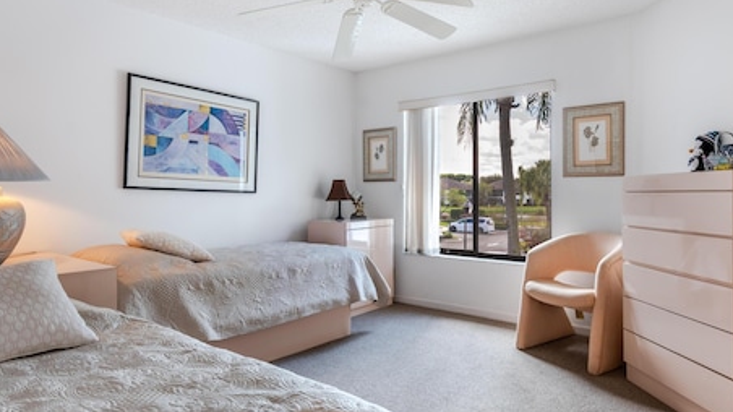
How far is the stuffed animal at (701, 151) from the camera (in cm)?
271.7
